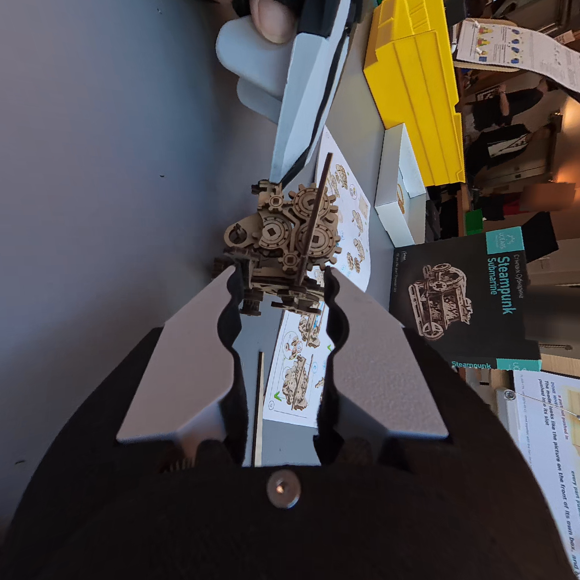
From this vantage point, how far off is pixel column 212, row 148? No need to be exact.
18 centimetres
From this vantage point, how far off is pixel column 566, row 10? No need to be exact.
471 centimetres
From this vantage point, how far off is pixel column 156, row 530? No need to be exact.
5 centimetres
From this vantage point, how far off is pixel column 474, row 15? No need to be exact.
382 centimetres
